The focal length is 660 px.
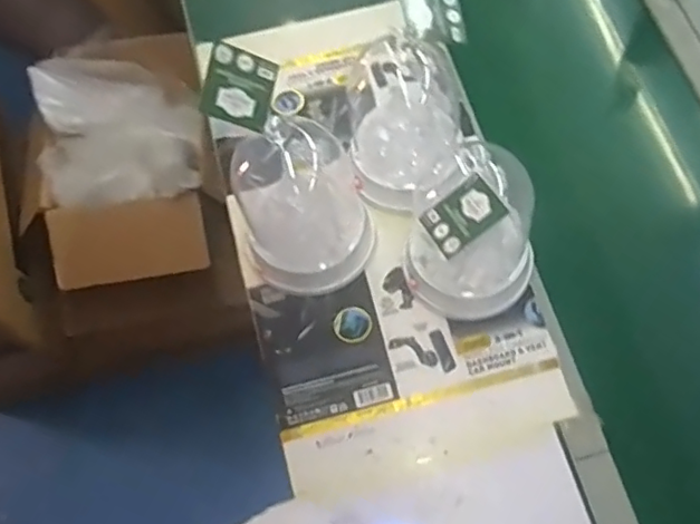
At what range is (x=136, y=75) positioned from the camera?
4.460 feet

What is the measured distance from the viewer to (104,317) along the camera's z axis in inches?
56.55

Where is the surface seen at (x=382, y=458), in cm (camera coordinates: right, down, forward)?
(3.7, 21.9, 70.9)

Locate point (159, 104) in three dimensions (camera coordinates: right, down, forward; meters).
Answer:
(-0.353, -0.289, 1.366)

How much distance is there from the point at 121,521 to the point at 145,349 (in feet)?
1.336

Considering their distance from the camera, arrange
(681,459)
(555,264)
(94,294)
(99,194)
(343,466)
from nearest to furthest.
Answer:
(343,466) < (681,459) < (555,264) < (99,194) < (94,294)

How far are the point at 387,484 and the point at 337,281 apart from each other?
0.244m

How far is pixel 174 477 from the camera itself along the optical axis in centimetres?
151.6

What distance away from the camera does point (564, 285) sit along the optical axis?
1.080 metres

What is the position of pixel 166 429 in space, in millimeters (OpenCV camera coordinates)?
(-403, 384, 1509)

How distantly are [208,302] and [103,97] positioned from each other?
16.77 inches

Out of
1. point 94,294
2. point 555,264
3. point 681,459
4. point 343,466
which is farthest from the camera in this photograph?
point 94,294

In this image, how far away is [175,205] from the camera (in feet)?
3.884

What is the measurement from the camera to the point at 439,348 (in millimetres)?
758

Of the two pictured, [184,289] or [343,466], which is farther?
[184,289]

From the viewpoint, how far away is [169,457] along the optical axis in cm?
151.5

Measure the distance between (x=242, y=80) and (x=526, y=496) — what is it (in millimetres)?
508

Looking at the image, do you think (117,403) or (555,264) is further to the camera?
(117,403)

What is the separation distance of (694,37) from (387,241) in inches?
21.44

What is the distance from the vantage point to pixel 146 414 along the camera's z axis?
4.939ft

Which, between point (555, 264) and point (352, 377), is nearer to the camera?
point (352, 377)

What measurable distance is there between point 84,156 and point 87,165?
0.018 metres

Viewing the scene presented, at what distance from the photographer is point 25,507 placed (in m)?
1.489
